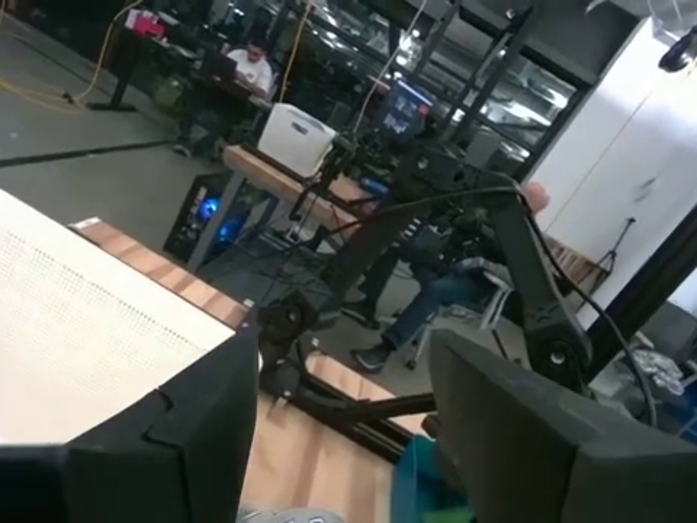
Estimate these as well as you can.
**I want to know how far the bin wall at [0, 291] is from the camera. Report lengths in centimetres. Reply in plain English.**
Approximately 36 centimeters.

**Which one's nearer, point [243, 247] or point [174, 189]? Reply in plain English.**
Looks like point [243, 247].

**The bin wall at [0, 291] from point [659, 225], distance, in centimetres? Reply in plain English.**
463 centimeters

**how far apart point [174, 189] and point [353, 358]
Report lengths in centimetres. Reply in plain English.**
Roughly 188 centimeters in a straight line.

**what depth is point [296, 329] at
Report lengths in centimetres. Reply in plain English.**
It's about 66 centimeters away.

